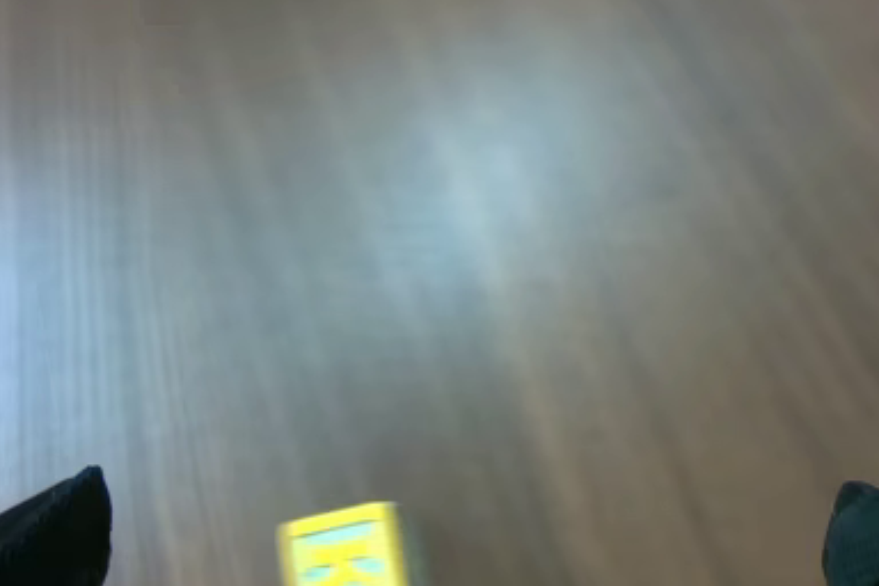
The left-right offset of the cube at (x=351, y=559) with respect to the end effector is 32 mm left.
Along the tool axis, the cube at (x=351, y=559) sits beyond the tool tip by 73 mm.
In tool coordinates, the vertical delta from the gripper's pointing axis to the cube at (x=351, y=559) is 88 mm down.
